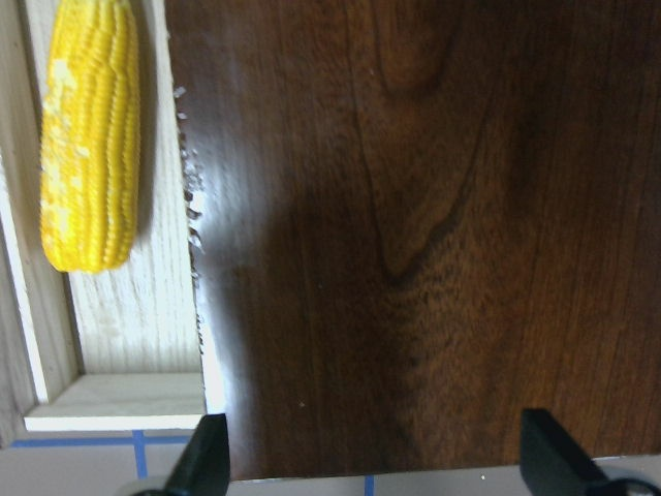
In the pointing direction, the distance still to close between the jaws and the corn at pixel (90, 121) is 10.6 cm.
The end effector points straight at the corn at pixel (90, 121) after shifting 14.2 cm to the left and 11.4 cm up.
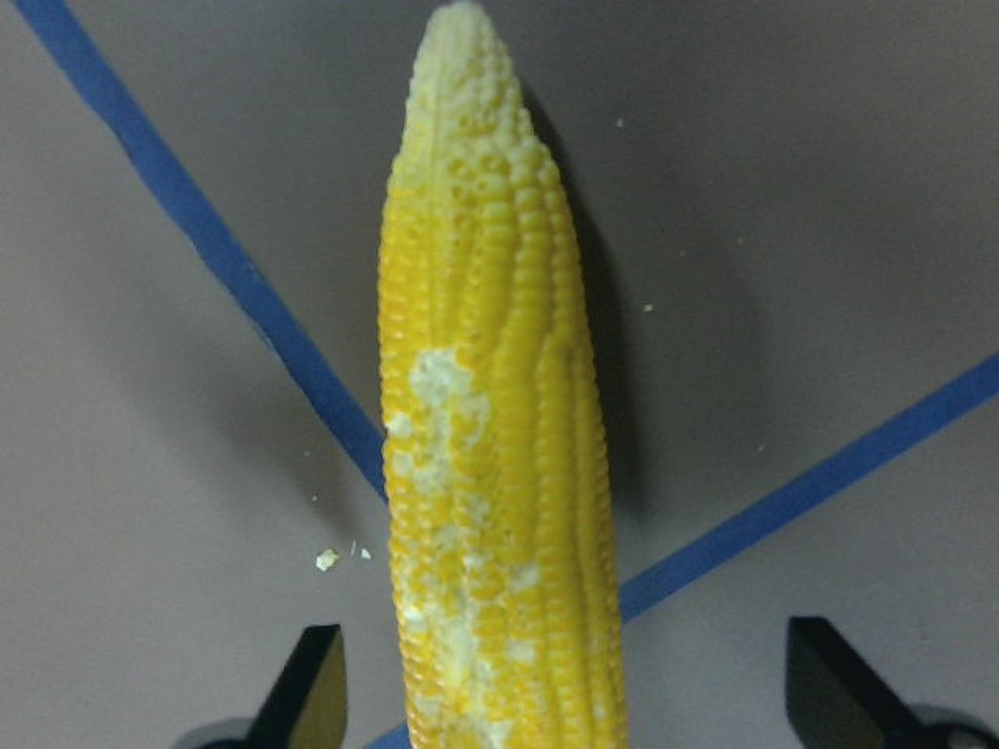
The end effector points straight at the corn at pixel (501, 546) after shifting 1.3 cm to the left and 2.6 cm up.
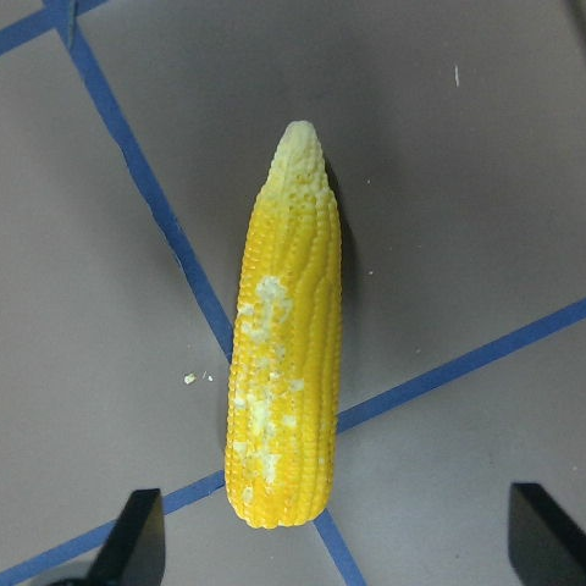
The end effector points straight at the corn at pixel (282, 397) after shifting 1.5 cm to the left and 0.4 cm up.
